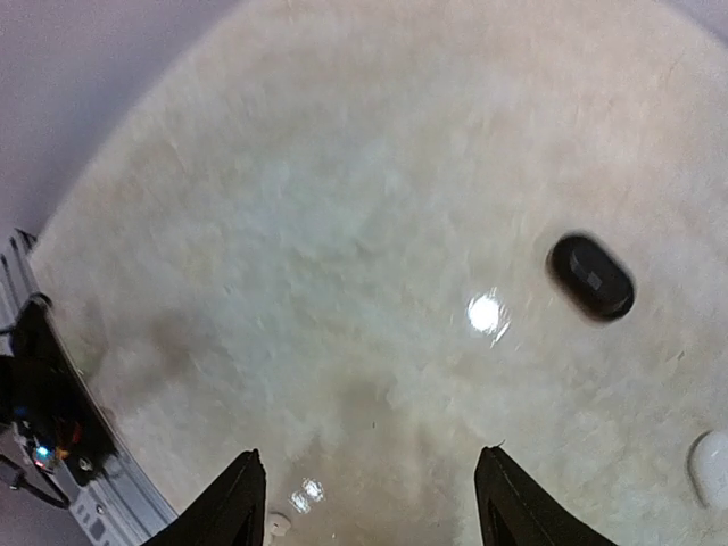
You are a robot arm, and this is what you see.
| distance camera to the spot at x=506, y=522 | 7.1cm. |
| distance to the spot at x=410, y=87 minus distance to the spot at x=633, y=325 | 6.8cm. |
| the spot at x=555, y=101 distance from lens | 26.7cm. |
